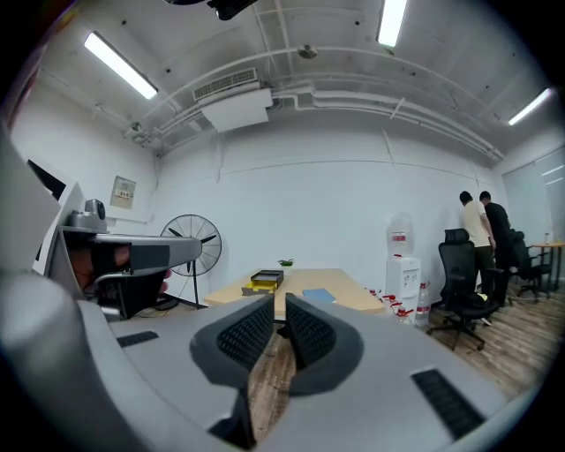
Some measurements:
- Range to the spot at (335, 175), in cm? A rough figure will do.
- 156 cm
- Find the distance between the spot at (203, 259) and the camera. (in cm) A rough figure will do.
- 154 cm
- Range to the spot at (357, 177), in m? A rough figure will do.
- 1.51 m
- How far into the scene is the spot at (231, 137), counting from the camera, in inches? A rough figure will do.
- 76 in
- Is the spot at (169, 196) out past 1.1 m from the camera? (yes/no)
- yes
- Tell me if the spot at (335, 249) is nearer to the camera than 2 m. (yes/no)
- yes
